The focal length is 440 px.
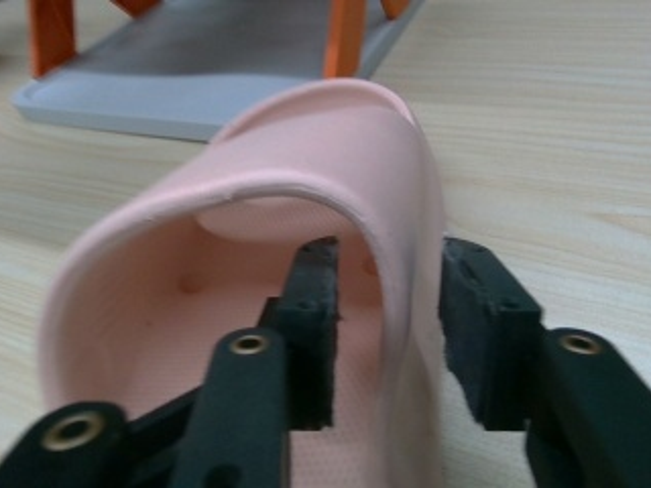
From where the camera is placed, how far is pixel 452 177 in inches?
7.70

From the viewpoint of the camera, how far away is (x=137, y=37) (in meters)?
0.36

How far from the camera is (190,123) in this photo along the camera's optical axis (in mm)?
251

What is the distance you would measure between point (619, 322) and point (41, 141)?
32.7 cm

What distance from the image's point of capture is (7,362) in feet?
0.57

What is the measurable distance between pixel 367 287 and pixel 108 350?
0.09 meters

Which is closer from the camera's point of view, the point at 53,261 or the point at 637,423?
the point at 637,423

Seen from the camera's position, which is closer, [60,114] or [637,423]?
[637,423]

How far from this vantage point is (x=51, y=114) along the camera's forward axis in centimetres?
29.8

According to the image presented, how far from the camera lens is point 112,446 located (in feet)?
0.18

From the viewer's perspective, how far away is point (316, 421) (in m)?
0.07

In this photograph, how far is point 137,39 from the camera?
357 mm

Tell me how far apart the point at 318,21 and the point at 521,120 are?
0.18 m

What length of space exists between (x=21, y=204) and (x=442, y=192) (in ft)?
0.72

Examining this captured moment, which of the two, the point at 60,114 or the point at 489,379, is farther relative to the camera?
the point at 60,114

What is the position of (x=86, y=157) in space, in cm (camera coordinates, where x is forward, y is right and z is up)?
(26.5, -13.9, 5.0)

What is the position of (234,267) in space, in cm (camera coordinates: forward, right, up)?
(16.7, -3.3, -0.9)
